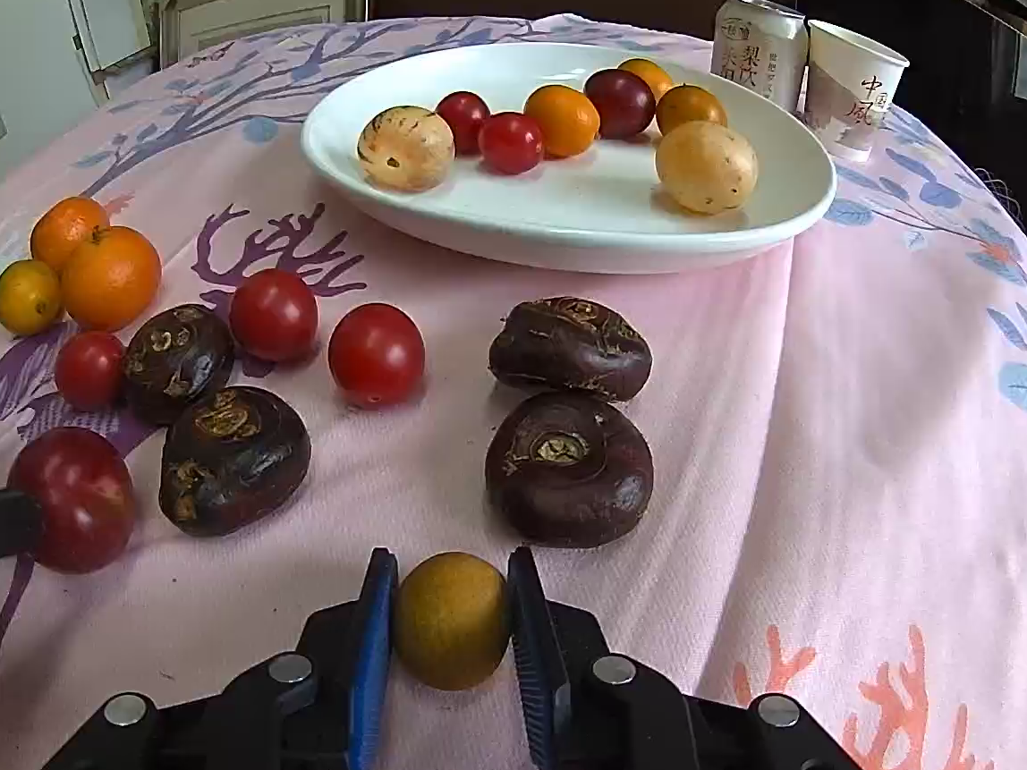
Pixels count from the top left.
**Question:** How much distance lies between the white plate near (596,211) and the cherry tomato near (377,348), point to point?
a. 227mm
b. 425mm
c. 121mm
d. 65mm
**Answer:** c. 121mm

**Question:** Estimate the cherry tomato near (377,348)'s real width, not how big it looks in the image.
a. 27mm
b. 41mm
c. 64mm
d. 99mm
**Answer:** a. 27mm

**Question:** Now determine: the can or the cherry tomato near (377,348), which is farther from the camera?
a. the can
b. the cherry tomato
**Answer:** a. the can

